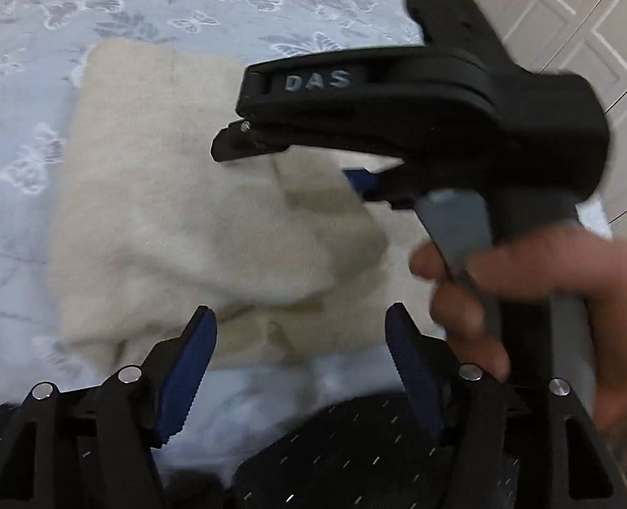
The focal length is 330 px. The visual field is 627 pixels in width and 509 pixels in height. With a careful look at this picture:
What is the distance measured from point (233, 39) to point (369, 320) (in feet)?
1.095

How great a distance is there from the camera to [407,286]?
241 mm

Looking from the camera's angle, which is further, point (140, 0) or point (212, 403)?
point (140, 0)

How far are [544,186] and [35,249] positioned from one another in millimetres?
270

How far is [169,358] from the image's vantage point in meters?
0.087

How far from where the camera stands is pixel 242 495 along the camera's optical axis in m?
0.131

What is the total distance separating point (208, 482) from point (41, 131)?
0.962ft

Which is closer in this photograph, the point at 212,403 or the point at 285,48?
the point at 212,403

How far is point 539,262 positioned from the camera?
0.267ft

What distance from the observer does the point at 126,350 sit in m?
0.161

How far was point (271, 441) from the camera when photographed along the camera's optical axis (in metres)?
0.172

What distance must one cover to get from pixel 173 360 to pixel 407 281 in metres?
0.194

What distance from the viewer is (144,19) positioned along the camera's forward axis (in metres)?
0.285

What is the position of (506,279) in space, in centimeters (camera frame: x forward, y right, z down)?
(9.2, 6.2, 0.9)

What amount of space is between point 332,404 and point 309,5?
1.807 ft

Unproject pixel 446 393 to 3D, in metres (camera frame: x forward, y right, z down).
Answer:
(0.076, 0.036, 0.038)

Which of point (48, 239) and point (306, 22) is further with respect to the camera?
point (306, 22)

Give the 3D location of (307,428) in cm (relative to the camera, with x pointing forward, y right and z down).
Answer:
(17.5, -0.2, 10.5)

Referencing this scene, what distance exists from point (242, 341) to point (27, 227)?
17.1cm

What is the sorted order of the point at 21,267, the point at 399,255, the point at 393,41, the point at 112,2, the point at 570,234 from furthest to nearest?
the point at 393,41, the point at 112,2, the point at 399,255, the point at 21,267, the point at 570,234

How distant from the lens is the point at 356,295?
223mm

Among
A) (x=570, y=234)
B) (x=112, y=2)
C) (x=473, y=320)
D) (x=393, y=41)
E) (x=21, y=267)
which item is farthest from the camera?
(x=393, y=41)

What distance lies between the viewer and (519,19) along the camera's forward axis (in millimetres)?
1149
